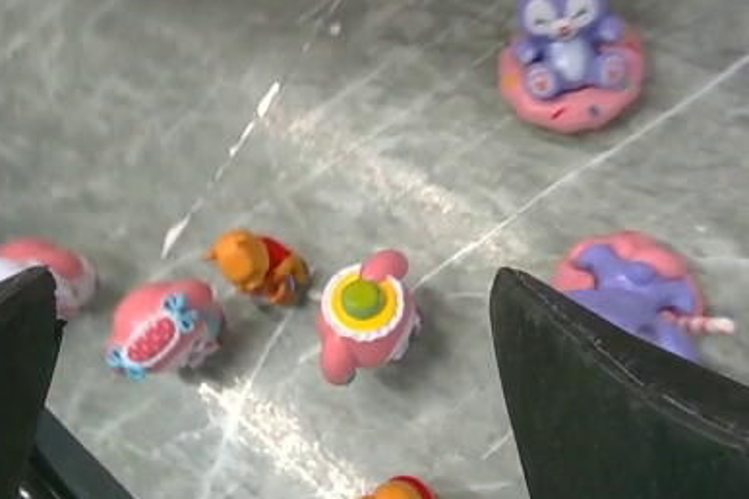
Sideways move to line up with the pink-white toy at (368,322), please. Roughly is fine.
32 mm to the right
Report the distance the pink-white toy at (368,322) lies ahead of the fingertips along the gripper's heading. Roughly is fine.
72 mm
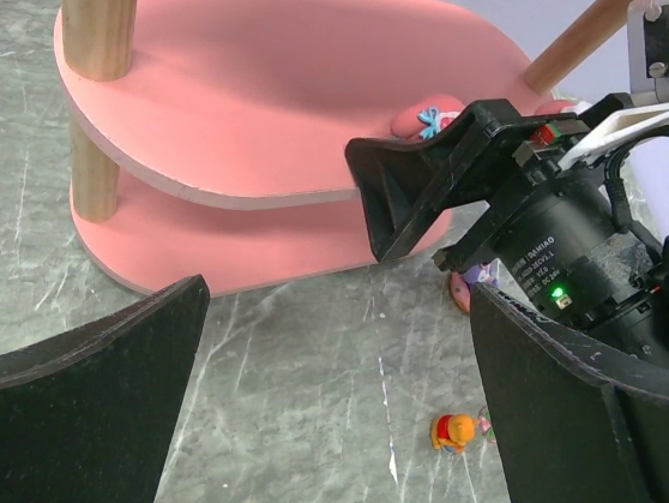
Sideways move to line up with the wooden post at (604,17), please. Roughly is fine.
194 mm to the right
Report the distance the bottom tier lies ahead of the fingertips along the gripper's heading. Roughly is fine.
156 mm
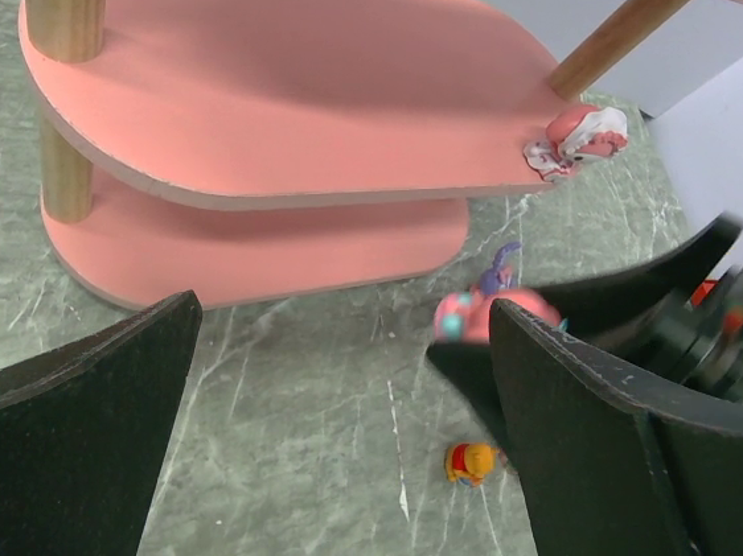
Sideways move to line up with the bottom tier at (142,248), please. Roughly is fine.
159 mm to the left
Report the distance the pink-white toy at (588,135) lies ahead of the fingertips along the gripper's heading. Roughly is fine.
176 mm
